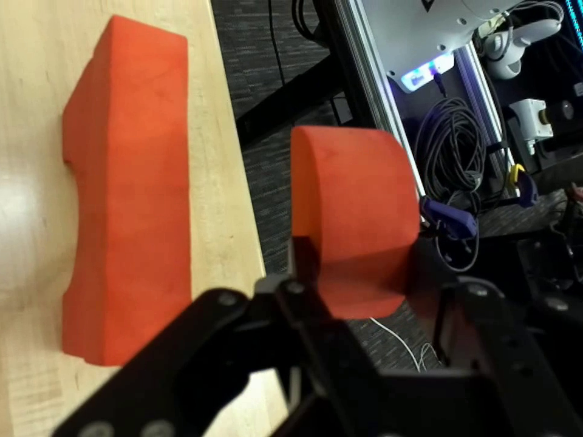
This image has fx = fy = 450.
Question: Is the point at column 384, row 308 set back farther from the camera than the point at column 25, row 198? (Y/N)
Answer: N

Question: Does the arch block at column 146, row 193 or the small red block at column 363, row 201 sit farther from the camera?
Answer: The arch block

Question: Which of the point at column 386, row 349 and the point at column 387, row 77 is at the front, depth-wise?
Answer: The point at column 387, row 77

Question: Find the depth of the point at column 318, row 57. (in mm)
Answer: 1988 millimetres

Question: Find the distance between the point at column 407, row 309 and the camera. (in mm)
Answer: 2019 millimetres

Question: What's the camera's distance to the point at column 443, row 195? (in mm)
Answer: 679 millimetres

